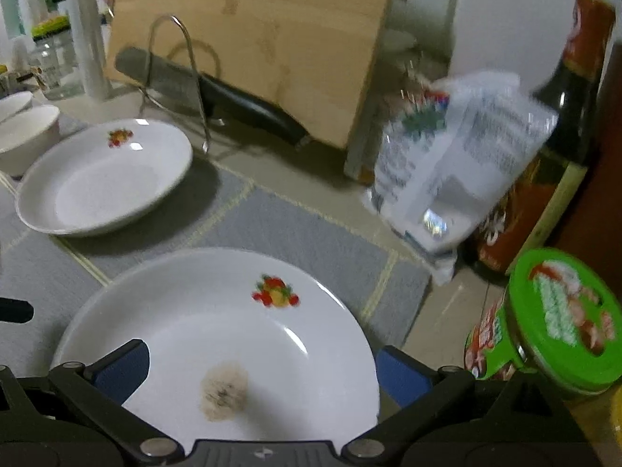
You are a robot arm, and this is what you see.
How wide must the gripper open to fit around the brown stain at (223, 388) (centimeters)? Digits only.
2.8
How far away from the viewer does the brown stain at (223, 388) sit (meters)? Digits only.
0.196
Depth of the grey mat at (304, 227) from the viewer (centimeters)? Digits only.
28.6
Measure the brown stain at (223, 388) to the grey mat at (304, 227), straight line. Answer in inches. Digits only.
5.8
